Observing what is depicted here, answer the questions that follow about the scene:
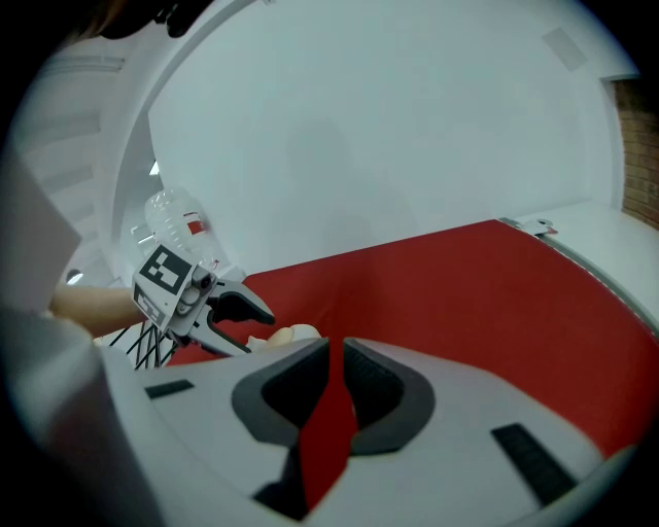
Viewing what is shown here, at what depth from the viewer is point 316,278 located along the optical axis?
1.626ft

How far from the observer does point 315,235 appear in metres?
0.585

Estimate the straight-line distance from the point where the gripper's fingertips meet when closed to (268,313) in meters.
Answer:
0.166

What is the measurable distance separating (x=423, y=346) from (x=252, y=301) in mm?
276

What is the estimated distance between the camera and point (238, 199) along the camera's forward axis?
568 mm

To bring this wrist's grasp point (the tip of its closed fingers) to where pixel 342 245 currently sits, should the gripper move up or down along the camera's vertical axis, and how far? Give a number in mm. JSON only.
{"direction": "up", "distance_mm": 116}

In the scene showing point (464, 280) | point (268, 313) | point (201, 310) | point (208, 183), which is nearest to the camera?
point (201, 310)

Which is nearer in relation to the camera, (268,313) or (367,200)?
(268,313)

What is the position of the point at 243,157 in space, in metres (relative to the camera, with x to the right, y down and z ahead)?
(-0.343, -0.403, 0.488)

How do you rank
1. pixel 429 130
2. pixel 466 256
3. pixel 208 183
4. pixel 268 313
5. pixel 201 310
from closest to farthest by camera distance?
pixel 201 310
pixel 268 313
pixel 466 256
pixel 429 130
pixel 208 183

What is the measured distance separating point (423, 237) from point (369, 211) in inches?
8.32

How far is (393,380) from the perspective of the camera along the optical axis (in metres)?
0.061

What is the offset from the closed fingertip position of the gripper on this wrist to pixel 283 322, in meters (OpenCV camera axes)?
(-0.112, 0.096, 0.251)

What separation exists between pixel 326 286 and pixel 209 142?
779 mm

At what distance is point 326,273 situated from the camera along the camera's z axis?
1.642ft

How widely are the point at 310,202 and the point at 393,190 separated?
11.36 inches

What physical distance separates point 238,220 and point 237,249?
0.481ft

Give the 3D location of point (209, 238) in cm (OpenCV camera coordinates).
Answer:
(-59.5, -11.6, 63.8)

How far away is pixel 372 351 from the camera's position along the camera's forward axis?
0.084 metres

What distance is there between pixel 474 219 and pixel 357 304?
1.749ft

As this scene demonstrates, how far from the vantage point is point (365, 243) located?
566mm

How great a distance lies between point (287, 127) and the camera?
1.384 feet

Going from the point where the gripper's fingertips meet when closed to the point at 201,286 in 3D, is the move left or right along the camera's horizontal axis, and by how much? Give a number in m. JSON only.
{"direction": "left", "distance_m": 0.174}

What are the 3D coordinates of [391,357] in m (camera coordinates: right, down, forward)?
(0.033, 0.052, 0.074)

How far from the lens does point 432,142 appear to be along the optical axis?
36.9cm

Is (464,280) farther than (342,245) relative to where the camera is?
No

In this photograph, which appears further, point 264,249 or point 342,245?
point 264,249
